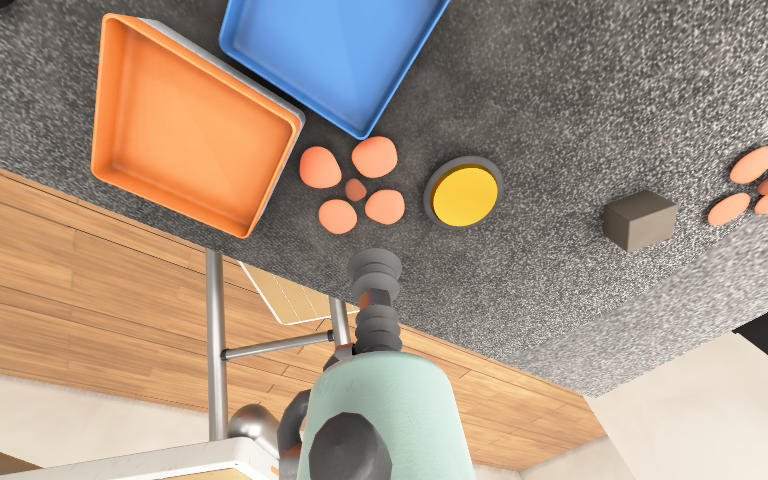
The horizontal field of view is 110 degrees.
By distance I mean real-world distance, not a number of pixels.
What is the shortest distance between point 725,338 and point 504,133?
215.8 cm

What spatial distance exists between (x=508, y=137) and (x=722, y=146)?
300 mm

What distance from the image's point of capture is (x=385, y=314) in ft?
0.314

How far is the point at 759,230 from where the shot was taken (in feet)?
1.494

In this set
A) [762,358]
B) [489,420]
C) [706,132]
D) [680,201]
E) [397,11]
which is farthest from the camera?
[489,420]

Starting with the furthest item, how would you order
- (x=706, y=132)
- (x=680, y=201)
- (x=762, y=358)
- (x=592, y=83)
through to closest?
(x=762, y=358) > (x=680, y=201) > (x=706, y=132) > (x=592, y=83)

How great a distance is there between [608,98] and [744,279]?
20.83 inches

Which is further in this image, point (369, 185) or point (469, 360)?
point (469, 360)

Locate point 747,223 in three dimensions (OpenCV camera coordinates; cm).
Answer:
(59.4, -2.7, 44.5)

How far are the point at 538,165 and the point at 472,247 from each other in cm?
14.9

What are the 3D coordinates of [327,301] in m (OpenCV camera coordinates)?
(-0.277, 0.302, 1.337)

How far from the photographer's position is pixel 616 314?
561 millimetres

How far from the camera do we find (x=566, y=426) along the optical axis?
9.019 ft

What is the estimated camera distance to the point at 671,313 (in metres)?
0.570

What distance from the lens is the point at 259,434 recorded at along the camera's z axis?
1.130ft

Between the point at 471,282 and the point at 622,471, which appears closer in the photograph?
the point at 471,282

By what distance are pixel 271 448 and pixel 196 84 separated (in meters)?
0.442

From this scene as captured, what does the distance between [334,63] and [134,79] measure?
19.0 centimetres

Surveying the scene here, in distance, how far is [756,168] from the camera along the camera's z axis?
1.233 feet

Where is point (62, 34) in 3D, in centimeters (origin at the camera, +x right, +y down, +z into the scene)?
(-31.0, -19.8, 26.3)

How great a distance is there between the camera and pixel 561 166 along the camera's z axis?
370 mm

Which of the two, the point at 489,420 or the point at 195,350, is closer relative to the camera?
the point at 195,350

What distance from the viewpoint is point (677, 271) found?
1.639 ft
